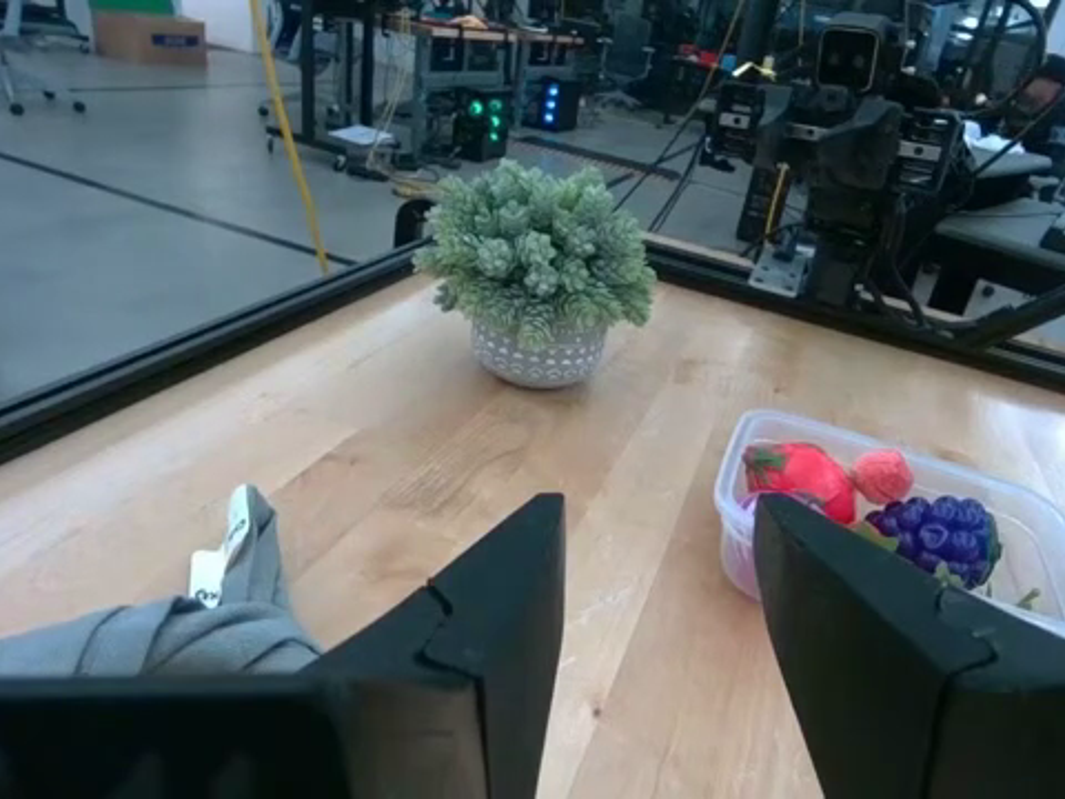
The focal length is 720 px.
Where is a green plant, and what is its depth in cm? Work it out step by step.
Pixel: (542, 269)
Edges: (431, 272), (637, 228)
Size in pixels = √((637 - 431)² + (272 - 228)²) = 211 px
True size ≈ 13.3 cm
Distance from the camera = focal length × true size / size in pixels = 720 × 13.3 / 211 = 45.4 cm
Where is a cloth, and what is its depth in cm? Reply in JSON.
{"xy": [174, 635], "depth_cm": 23.8}
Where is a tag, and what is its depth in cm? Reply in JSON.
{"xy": [207, 562], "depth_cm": 29.8}
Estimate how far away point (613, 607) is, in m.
0.33
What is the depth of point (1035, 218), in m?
1.15
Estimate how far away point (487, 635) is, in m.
0.06
